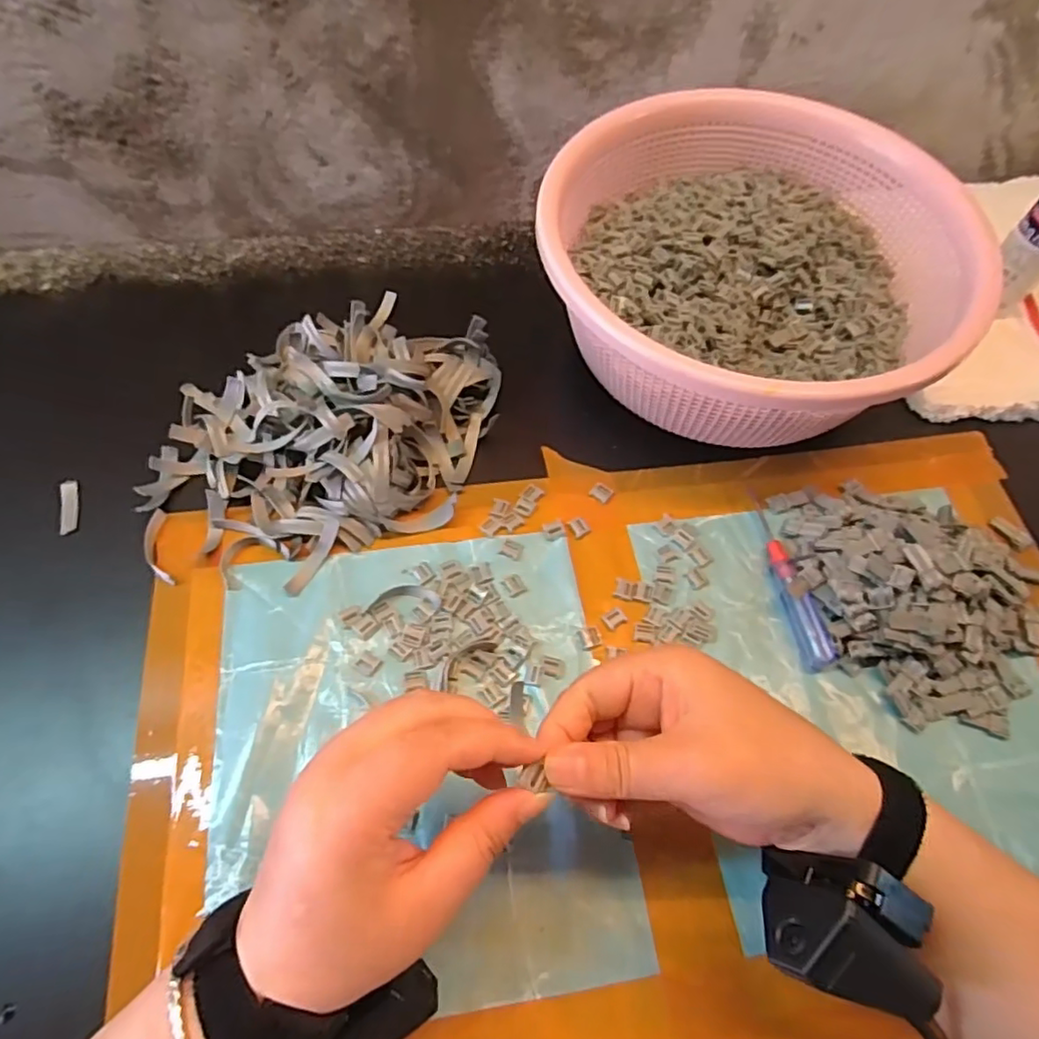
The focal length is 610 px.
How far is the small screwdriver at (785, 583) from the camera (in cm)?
37.7
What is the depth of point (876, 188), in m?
0.36
